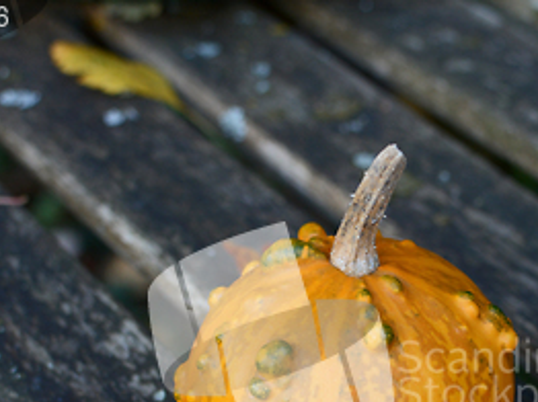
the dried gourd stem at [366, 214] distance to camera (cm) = 28.1
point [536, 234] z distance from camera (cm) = 39.8
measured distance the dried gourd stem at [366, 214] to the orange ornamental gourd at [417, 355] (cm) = 4.1
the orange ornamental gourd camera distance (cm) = 27.7
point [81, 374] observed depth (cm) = 34.1
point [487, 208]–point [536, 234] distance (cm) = 2.3
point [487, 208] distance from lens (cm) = 40.6
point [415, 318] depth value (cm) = 28.4
